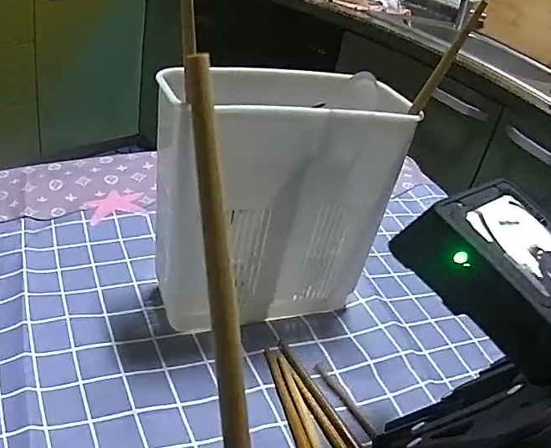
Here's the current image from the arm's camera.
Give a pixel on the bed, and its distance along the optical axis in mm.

The camera can't see the bed from here.

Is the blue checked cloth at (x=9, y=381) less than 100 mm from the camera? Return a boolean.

false

